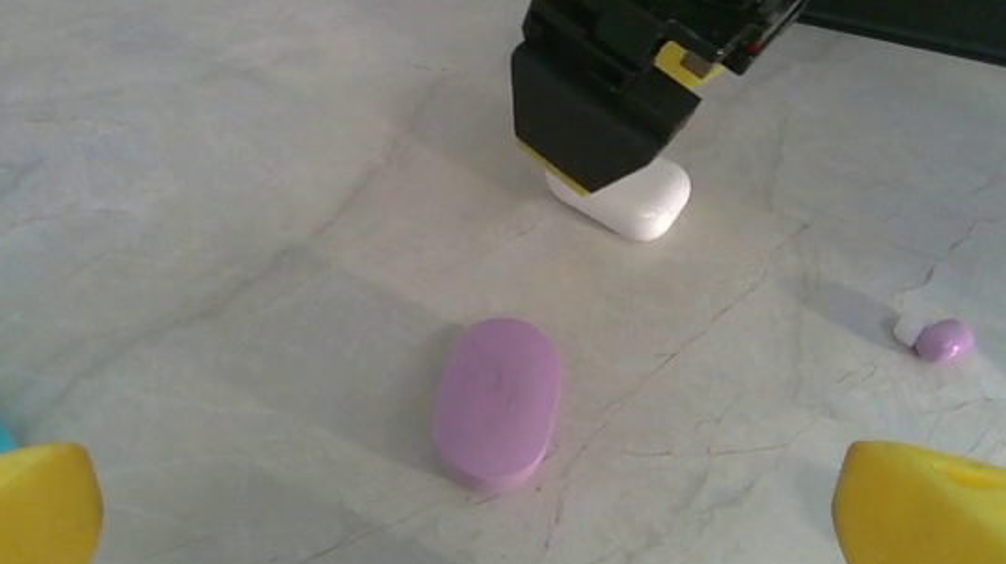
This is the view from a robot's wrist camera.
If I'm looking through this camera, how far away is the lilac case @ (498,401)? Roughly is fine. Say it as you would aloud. Two hundred forty-eight millimetres.
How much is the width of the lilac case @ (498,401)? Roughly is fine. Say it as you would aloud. Forty-one millimetres.
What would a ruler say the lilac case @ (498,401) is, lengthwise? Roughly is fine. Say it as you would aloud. Fifty-nine millimetres.
